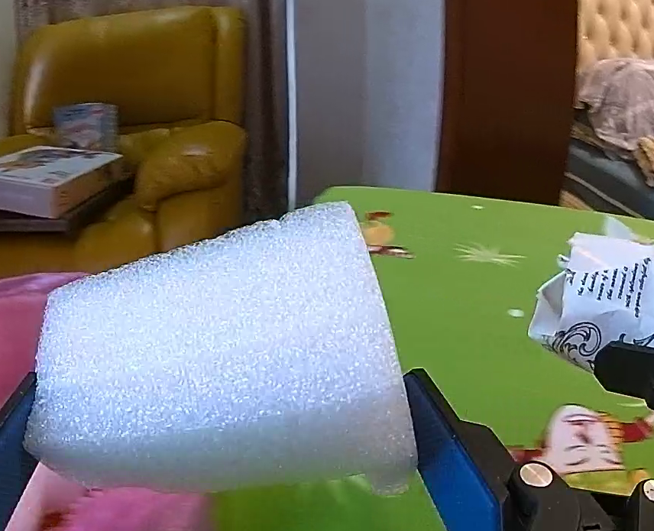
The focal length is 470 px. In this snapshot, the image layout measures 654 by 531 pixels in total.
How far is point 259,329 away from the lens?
0.314 ft

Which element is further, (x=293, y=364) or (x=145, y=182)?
(x=145, y=182)

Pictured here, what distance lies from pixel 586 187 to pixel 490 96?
40.83 inches

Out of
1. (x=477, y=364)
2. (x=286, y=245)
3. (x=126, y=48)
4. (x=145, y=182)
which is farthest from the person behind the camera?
(x=126, y=48)

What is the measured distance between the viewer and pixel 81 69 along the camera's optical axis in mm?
1302

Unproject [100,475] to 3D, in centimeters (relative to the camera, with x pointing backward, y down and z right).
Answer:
(-8.6, 4.7, -4.7)

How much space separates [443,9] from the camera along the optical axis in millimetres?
733

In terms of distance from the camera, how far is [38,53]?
4.272 ft

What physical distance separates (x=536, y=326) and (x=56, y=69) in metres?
1.637

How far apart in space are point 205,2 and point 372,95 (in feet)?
2.361

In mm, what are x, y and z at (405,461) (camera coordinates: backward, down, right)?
(-93, 41, 18)

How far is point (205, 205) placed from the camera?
0.985 meters

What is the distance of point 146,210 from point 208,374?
97.8 cm

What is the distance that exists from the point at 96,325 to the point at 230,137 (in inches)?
45.19

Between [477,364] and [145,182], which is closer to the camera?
[477,364]

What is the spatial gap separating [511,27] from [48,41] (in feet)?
4.826

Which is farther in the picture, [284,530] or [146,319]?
[284,530]

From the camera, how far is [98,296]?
10.7cm

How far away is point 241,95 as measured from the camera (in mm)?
1495

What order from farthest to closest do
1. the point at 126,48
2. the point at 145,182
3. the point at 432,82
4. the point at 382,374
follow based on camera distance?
the point at 126,48 → the point at 145,182 → the point at 432,82 → the point at 382,374

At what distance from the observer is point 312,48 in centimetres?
147.7

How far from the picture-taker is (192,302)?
0.102 meters

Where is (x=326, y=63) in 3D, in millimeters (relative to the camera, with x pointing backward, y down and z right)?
(-1502, -680, 20)
